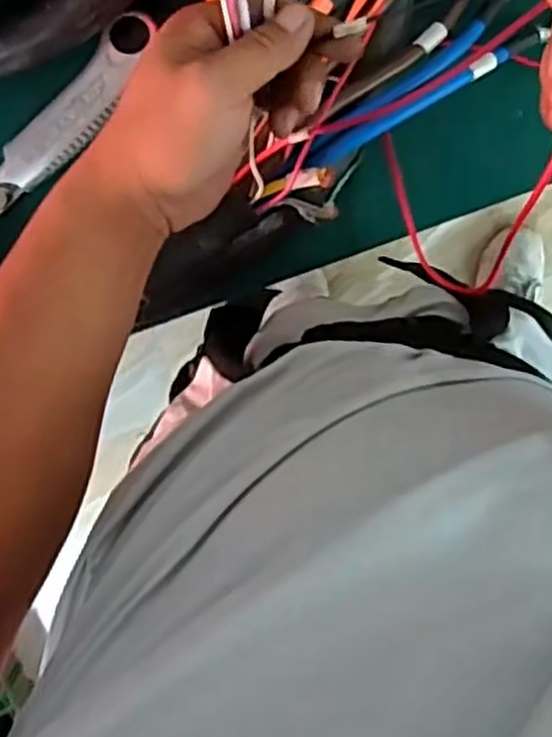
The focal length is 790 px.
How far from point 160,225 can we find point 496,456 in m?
0.177

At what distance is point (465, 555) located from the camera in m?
0.280

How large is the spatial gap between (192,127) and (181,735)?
21.4 cm

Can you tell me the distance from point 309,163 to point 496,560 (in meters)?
0.249

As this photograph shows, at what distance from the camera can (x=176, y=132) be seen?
0.322 m

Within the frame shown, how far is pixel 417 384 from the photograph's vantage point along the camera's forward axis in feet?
1.183

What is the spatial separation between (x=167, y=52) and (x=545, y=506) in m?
0.240

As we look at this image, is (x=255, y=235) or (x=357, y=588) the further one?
(x=255, y=235)

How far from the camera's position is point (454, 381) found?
36.5cm

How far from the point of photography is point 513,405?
35.3 cm

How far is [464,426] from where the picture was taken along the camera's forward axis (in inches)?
13.07

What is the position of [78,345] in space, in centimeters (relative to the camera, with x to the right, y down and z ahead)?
(-8.2, -1.2, 35.0)

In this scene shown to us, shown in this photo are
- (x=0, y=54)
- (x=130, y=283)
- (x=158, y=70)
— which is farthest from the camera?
(x=0, y=54)

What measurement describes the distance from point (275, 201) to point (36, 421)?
17.7 centimetres

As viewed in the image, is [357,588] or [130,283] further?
[130,283]

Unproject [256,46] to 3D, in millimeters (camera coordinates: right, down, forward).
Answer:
(-9, -137, 319)

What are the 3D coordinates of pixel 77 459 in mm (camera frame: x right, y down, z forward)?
(-85, 36, 372)

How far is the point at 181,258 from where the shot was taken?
17.33 inches

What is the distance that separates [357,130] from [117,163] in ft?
0.550

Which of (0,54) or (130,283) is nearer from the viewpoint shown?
(130,283)

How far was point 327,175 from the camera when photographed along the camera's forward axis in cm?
43.1

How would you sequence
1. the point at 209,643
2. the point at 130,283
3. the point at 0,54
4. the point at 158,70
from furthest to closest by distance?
the point at 0,54
the point at 130,283
the point at 158,70
the point at 209,643

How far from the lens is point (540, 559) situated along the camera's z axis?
28.7cm
